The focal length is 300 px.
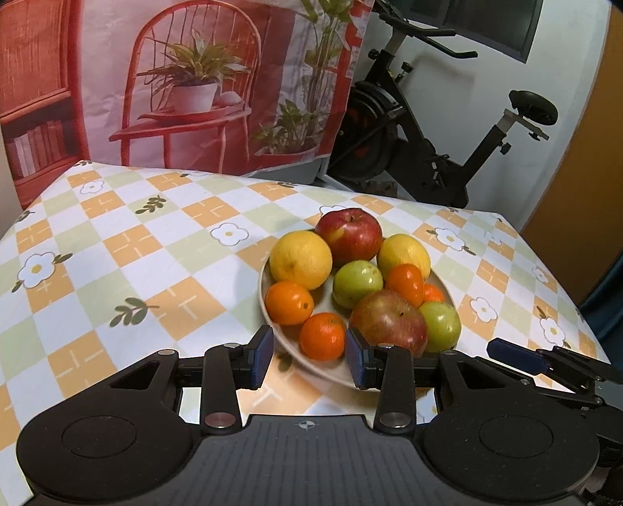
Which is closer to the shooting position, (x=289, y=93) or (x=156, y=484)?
(x=156, y=484)

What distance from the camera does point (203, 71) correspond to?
655mm

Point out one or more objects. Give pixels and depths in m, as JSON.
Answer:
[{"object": "exercise bike", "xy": [425, 145], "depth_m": 0.983}, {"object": "checkered tablecloth", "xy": [135, 248], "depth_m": 0.281}, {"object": "beige plate", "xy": [263, 286], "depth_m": 0.253}, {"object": "blotchy red apple", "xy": [389, 320], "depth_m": 0.202}, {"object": "printed backdrop", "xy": [194, 82], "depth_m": 0.659}]

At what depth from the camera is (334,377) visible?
0.196 metres

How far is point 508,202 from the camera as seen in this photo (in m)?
1.205

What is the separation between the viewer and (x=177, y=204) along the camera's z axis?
0.356m

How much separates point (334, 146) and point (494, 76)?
0.879 meters

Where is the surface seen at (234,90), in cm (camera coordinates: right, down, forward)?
(-22.7, -48.6, 77.1)

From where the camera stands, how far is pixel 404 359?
96 mm

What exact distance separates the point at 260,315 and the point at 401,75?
1.234 metres

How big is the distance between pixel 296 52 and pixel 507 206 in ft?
3.815

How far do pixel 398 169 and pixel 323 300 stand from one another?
115.8cm

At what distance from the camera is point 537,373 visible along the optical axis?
173 millimetres

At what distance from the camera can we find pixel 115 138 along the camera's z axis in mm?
584

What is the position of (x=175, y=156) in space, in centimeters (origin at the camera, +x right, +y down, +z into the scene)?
(-38.9, -28.1, 76.1)

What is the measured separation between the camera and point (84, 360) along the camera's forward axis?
17.7cm

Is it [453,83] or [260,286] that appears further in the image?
[453,83]

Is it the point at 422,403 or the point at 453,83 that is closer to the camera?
the point at 422,403
